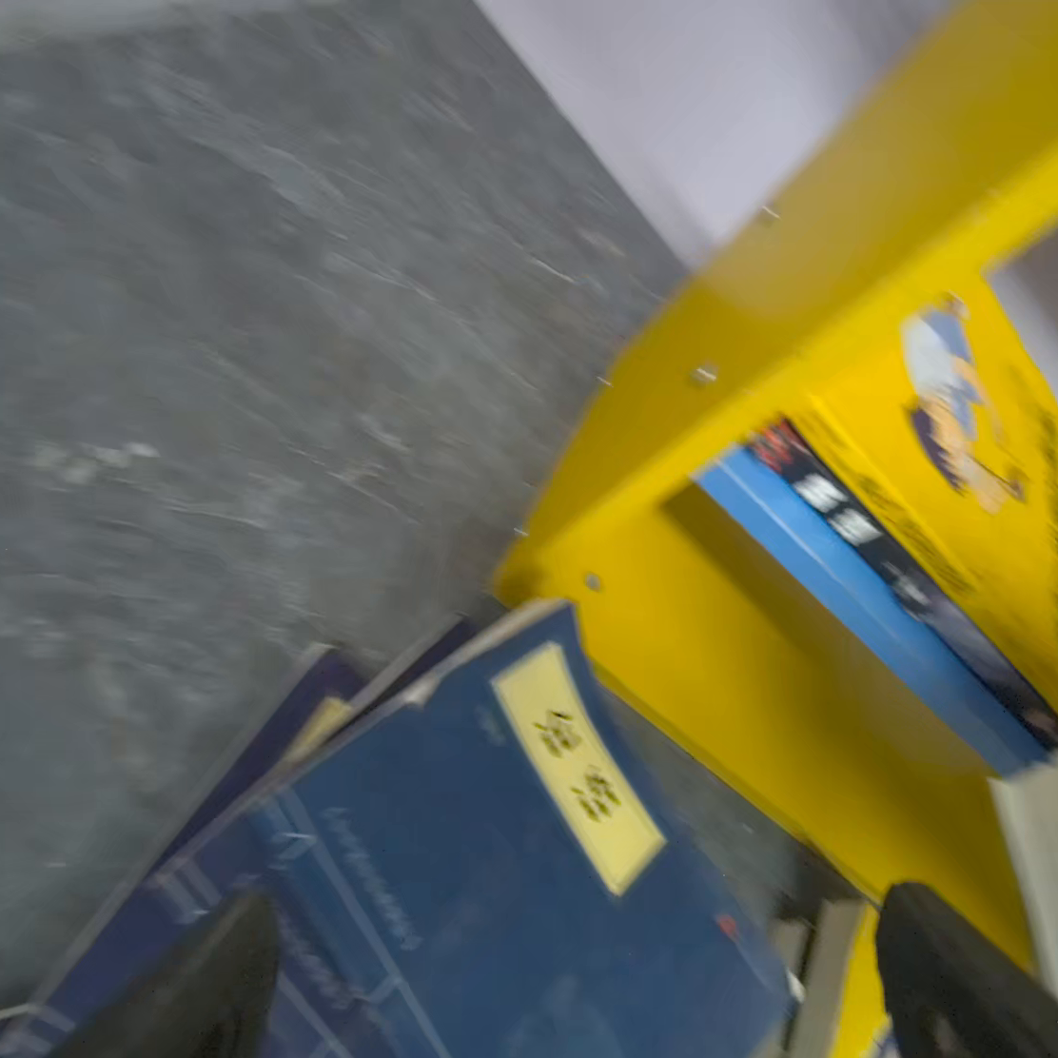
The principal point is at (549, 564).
Question: Compute the position of the yellow title label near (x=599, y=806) relative to the camera in centimeters. Axis convention: x right, y down, z forward.
Answer: (1.5, 9.0, 25.6)

Question: Output the position of the yellow cartoon book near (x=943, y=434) relative to the camera: x, y, z in centimeters, axes x right, y down, z forward.
Answer: (13.9, -4.4, 23.5)

